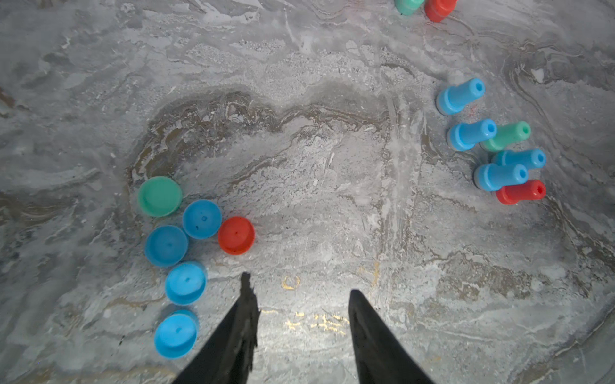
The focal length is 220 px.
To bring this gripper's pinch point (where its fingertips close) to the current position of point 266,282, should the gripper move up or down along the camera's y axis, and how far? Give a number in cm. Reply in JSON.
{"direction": "down", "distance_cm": 2.3}

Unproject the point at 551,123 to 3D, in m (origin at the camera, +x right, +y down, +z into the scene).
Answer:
(0.299, -0.064, 0.259)

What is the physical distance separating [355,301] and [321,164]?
0.12 meters

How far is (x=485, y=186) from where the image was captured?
0.705 feet

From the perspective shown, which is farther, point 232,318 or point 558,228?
point 558,228

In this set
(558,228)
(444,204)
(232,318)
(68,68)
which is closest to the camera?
(232,318)

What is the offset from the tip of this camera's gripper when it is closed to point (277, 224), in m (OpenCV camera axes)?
(-0.021, -0.017, 0.079)

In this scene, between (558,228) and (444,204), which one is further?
(558,228)

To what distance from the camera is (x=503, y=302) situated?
216 millimetres

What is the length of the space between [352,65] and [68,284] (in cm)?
26.7

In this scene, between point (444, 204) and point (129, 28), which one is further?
point (444, 204)

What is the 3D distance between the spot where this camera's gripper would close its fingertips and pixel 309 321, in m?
0.09

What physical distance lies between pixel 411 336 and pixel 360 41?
260 mm

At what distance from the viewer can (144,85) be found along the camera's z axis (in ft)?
0.53

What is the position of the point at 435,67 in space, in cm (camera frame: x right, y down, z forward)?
(14.0, -11.3, 22.8)

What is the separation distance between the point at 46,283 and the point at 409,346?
27.2cm

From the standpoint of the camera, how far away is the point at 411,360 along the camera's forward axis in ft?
0.19

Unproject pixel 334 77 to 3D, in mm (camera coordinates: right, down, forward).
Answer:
(29, -90, 200)

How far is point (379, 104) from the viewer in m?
0.21

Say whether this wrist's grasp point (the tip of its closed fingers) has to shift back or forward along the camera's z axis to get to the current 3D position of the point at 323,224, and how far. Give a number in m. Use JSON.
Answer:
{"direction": "forward", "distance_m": 0.088}

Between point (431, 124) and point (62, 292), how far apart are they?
0.32 metres

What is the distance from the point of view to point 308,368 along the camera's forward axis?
168 millimetres

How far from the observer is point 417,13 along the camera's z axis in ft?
0.76

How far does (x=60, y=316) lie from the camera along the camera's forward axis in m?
0.14

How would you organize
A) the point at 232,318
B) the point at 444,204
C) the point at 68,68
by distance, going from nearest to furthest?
the point at 232,318 < the point at 68,68 < the point at 444,204

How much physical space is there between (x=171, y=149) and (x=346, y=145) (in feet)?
0.47

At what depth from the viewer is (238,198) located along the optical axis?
0.555 ft
